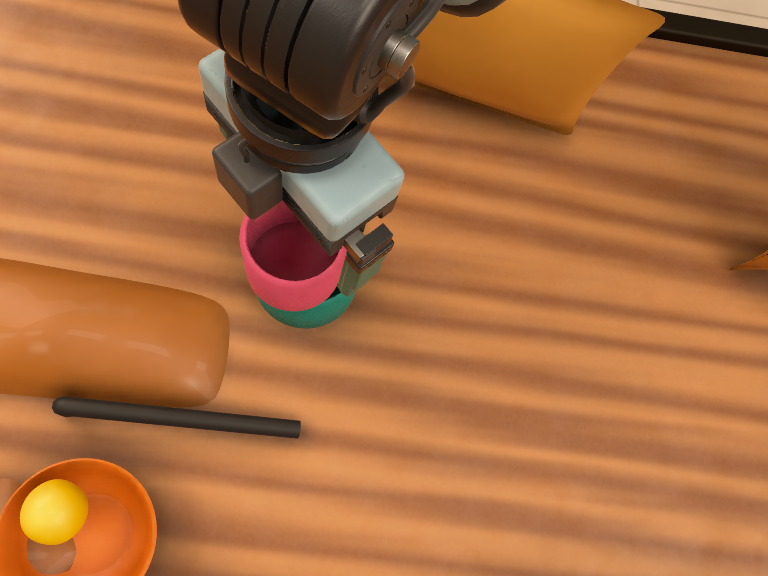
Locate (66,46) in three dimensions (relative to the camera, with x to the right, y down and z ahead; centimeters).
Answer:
(-32.2, -24.5, 67.2)

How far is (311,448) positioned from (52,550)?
0.224m

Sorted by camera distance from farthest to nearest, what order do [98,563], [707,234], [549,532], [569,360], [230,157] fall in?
[707,234], [569,360], [549,532], [98,563], [230,157]

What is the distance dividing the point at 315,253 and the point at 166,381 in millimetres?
176

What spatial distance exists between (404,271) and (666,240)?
0.944 feet

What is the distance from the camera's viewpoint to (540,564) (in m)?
0.601

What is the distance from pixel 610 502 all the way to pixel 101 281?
51.5 cm

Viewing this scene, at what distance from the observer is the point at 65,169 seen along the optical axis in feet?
2.092

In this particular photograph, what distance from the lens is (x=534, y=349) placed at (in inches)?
25.76

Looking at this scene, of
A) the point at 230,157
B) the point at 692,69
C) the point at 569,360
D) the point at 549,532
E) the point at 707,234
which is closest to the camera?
the point at 230,157

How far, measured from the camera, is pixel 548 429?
63.5 centimetres

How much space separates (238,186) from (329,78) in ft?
0.385

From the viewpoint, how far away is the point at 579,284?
0.679 m

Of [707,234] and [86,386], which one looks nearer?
[86,386]

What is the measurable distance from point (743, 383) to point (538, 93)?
0.361 metres

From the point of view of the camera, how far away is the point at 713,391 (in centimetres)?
66.8

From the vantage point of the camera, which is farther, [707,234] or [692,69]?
[692,69]

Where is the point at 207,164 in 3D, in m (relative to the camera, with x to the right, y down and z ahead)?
(-0.176, -0.123, 0.659)

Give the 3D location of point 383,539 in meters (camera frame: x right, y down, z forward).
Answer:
(0.000, 0.224, 0.588)

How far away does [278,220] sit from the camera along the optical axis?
55.3 cm

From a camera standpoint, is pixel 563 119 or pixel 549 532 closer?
pixel 549 532

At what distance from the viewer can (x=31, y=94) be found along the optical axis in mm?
653

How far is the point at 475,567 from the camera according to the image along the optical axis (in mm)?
593
